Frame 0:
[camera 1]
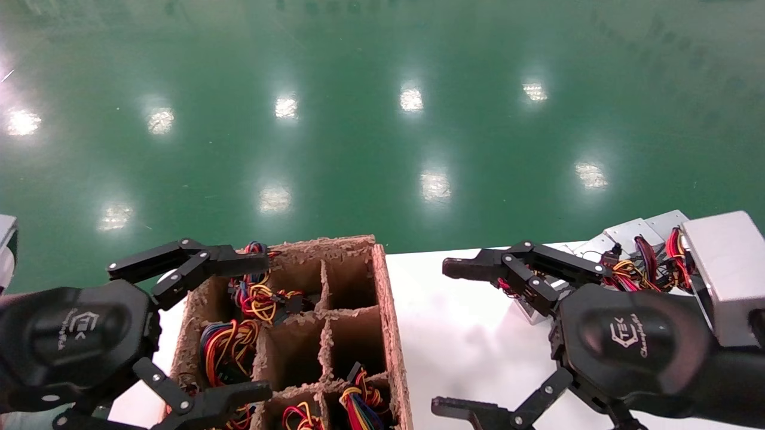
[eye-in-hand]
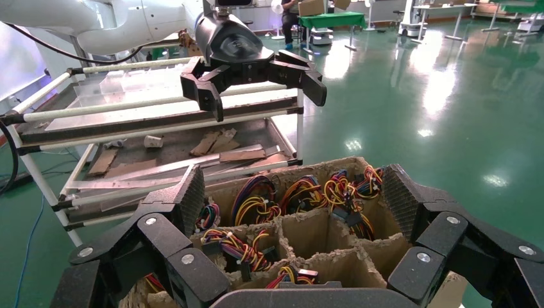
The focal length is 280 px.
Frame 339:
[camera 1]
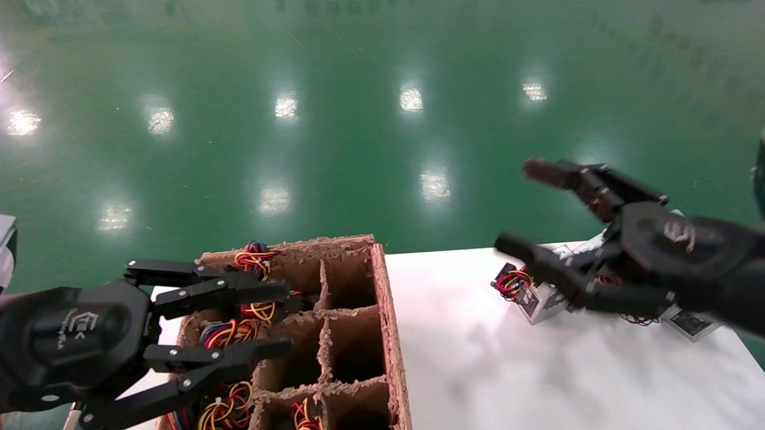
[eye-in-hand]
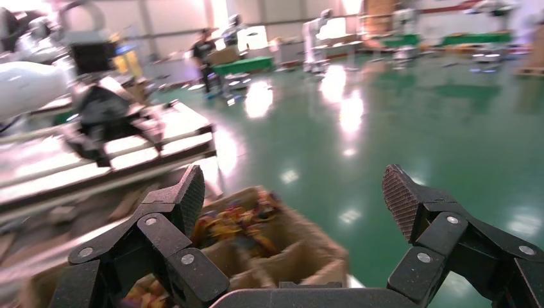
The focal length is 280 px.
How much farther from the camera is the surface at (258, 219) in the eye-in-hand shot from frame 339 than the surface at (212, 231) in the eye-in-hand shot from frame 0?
12.9 centimetres.
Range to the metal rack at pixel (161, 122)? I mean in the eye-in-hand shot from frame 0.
~106.7 centimetres.
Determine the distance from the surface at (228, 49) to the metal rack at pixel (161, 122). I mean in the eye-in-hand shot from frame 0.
~80.9 centimetres.
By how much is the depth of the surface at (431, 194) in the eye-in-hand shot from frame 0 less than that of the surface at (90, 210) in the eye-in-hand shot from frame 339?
135.3 centimetres.
